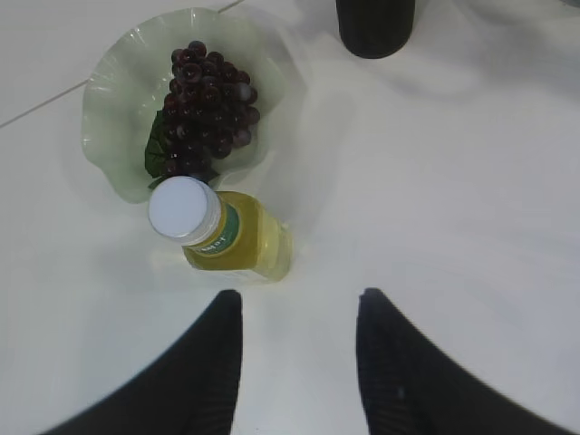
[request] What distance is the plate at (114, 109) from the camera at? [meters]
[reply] Somewhere near 0.497 m.
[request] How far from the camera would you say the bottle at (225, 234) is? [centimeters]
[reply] Roughly 29.6 cm from the viewpoint.
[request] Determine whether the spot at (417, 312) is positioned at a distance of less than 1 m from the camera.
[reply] Yes
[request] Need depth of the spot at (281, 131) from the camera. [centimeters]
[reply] It's about 49.1 cm away.
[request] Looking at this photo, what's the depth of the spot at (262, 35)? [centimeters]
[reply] It's about 52.6 cm away.
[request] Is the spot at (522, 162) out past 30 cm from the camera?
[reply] Yes
